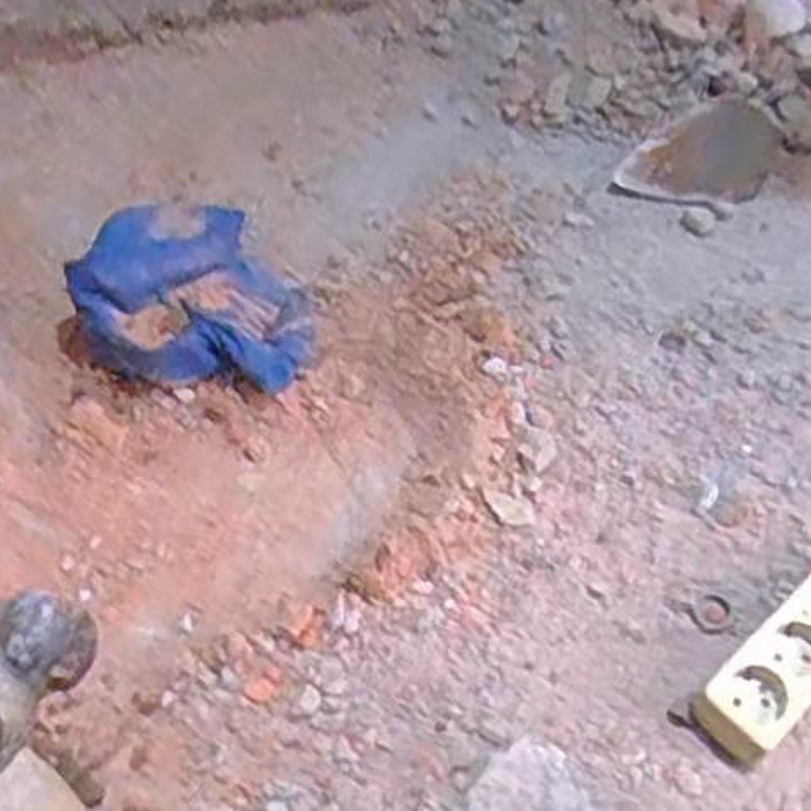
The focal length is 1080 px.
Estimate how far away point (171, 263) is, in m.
0.833
